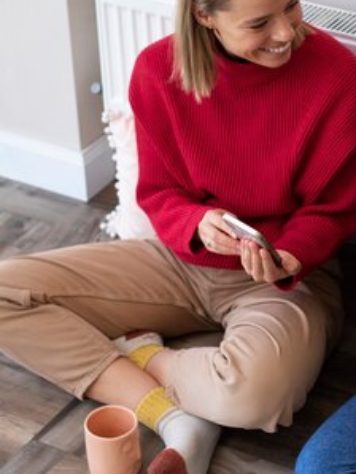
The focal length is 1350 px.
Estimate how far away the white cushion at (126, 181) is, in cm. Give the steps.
Opposite edges: (107, 111), (131, 239)
True span ≈ 24.8 cm
Span in pixels = √((131 - 107)² + (239 - 111)²) = 130 px
Distance = focal length × true span / span in pixels = 1350 × 24.8 / 130 = 257.5 cm
